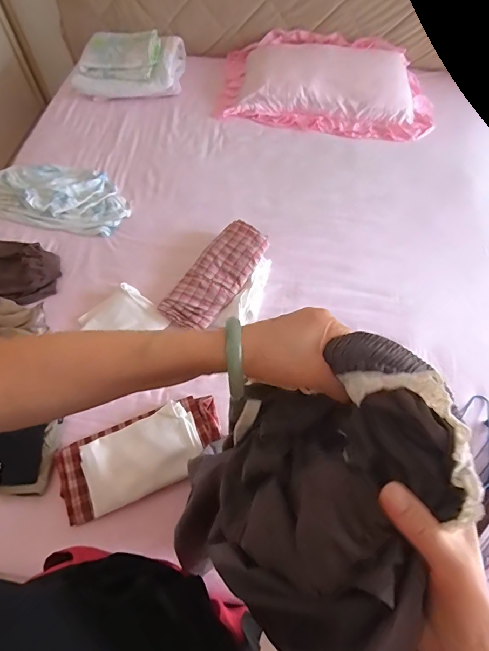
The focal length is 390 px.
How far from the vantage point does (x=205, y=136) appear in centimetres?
144.0

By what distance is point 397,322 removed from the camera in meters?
1.058

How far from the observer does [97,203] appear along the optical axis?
1.244 meters

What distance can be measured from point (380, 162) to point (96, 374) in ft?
4.445

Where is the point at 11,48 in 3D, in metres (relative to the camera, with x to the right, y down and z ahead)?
(-1.060, -1.264, 1.777)

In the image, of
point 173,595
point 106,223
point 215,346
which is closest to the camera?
point 215,346

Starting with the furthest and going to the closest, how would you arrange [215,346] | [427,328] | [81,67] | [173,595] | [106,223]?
[81,67] → [106,223] → [427,328] → [173,595] → [215,346]

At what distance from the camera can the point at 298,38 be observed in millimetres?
1581

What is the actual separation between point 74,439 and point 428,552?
0.854 metres

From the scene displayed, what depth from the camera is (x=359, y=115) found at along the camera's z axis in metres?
1.451

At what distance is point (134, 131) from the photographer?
1461 mm

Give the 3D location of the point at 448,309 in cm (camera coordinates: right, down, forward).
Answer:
(54.3, -4.2, 104.1)

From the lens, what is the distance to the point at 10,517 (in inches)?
32.27

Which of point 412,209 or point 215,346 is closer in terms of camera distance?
point 215,346

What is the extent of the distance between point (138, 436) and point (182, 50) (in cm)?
164.0

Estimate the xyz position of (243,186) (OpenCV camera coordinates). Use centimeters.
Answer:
(-0.5, -46.4, 130.5)

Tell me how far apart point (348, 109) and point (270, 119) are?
11.52 inches

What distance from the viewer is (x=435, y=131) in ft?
4.738

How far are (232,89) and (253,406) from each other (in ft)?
5.364

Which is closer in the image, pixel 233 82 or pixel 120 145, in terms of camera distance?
pixel 120 145

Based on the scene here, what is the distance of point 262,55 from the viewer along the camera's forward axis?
62.73 inches

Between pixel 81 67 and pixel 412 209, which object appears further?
pixel 81 67

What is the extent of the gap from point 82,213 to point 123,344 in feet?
3.600
